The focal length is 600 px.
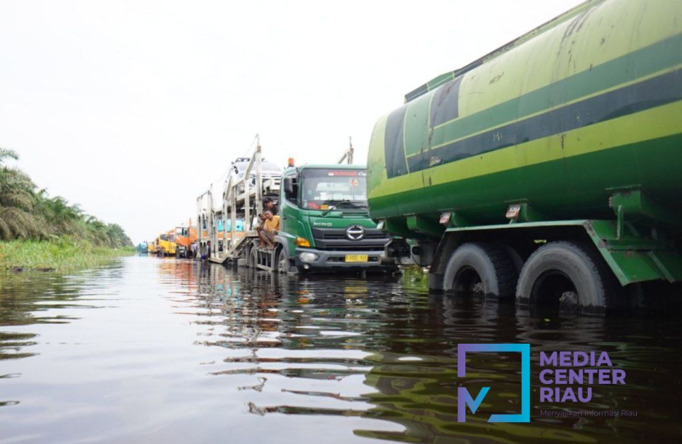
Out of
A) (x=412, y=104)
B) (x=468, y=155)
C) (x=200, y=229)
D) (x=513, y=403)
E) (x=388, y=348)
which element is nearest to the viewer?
(x=513, y=403)

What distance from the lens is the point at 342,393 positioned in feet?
9.53

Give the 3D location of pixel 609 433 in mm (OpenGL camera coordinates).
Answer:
(1025, -807, -2295)

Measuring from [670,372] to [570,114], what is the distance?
10.3 feet

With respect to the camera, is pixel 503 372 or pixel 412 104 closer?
pixel 503 372

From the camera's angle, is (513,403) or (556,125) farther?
(556,125)

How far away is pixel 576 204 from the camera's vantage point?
6223 mm

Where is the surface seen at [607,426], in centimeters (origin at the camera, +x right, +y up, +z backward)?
(105, -81, -238)

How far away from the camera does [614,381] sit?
3141 millimetres

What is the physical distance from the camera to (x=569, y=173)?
19.6 ft

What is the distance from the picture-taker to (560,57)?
6.08 metres

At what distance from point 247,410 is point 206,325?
2.92m

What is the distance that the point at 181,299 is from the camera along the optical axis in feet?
26.9

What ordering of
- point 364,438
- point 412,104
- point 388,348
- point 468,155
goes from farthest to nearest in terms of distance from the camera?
point 412,104 → point 468,155 → point 388,348 → point 364,438

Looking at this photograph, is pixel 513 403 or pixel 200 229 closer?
pixel 513 403

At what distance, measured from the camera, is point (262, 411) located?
261 centimetres

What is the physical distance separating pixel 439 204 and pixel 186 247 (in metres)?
31.9

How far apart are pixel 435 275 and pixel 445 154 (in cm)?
207

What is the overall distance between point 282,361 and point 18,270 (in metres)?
14.8

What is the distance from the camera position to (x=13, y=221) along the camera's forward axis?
87.4 ft

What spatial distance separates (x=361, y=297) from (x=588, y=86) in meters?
4.23

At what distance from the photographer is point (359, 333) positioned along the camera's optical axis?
485 cm

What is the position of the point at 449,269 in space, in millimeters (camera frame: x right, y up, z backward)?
(1543, -677, -8523)
